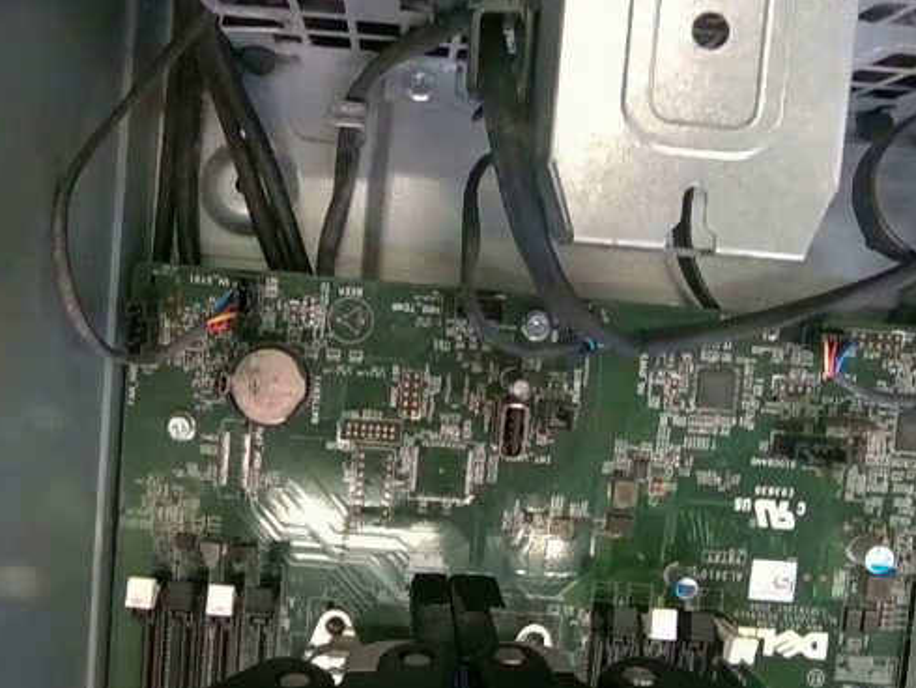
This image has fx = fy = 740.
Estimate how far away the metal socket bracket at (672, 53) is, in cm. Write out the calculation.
Actual span ≈ 5.1 cm
Endpoints: (542, 45), (849, 64)
Span in pixels = √((849 − 542)² + (64 − 45)²) = 308 px
Distance from the camera = focal length × actual span / span in pixels = 740 × 5.1 / 308 = 12.3 cm
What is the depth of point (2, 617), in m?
0.154
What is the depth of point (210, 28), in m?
0.197
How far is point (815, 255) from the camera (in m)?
0.220
